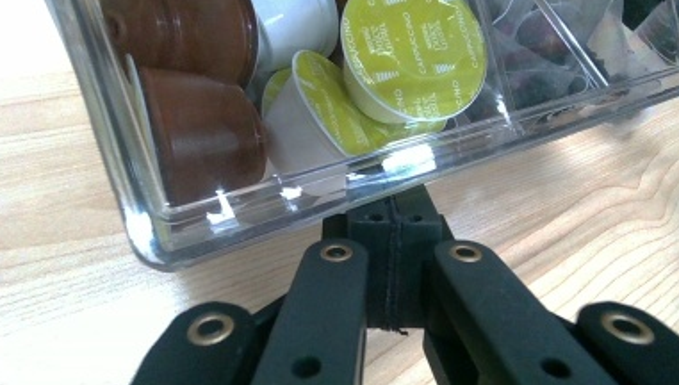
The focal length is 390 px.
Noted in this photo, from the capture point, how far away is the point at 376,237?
0.09m

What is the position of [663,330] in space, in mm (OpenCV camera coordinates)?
(48, 21, 55)

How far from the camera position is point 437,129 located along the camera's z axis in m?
0.13

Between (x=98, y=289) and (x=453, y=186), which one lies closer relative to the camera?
(x=98, y=289)

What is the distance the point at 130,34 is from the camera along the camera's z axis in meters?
0.11

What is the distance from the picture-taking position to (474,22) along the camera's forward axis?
139 millimetres

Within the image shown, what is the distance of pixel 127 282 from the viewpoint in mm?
158

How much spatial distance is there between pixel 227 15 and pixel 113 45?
3.6cm

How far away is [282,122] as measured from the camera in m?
0.13

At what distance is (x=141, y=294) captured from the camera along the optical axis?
157 mm

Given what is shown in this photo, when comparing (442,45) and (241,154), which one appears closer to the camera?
(241,154)

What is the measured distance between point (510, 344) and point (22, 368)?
0.16 m

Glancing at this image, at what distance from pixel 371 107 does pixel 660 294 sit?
220 millimetres

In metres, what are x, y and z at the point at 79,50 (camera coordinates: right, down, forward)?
(-0.064, -0.035, 0.097)

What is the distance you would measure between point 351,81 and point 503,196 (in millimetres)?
147

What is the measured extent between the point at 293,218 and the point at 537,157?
0.21 m

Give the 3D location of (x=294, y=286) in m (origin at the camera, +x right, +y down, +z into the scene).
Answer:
(-0.008, 0.017, 0.069)

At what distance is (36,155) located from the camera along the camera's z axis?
0.18 m

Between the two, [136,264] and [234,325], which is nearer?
[234,325]

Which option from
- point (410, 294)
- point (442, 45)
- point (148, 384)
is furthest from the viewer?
point (442, 45)

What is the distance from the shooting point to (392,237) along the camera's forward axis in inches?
3.46

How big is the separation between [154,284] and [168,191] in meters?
0.08

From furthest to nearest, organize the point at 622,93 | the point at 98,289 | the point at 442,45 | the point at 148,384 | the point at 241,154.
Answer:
the point at 622,93, the point at 98,289, the point at 442,45, the point at 241,154, the point at 148,384
